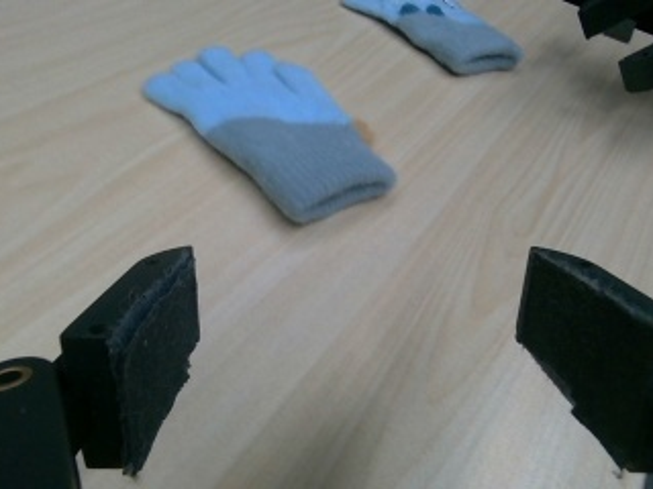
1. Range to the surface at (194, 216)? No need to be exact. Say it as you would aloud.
Eighteen centimetres
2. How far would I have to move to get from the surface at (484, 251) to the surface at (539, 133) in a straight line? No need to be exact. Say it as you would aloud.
Eleven centimetres
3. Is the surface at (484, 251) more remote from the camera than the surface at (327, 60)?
No
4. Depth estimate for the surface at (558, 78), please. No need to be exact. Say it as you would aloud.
Thirty centimetres
